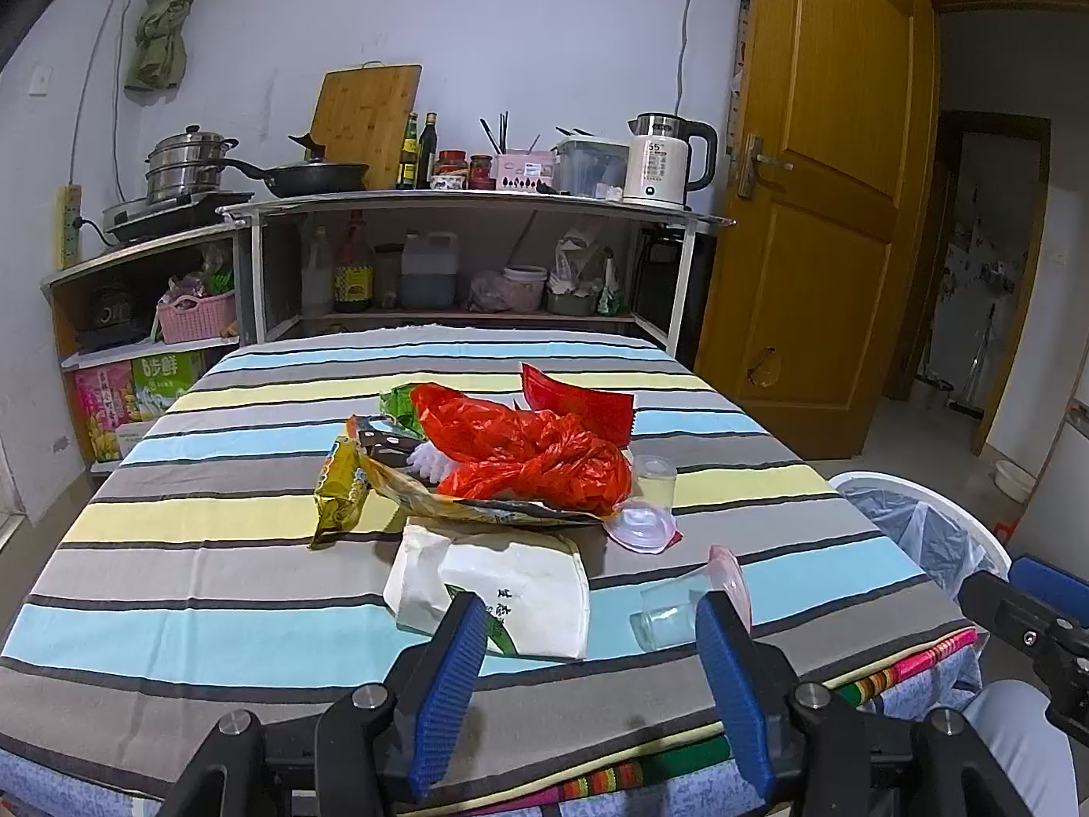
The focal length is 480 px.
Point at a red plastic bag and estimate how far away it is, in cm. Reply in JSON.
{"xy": [532, 454], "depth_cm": 24.4}
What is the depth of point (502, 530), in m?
0.217
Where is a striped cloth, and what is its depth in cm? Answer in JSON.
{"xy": [296, 623], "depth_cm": 18.1}
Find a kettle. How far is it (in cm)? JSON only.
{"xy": [659, 163], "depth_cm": 90.2}
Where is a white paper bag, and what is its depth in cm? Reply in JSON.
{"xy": [528, 578], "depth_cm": 20.1}
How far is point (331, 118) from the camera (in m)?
0.934
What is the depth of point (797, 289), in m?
1.236
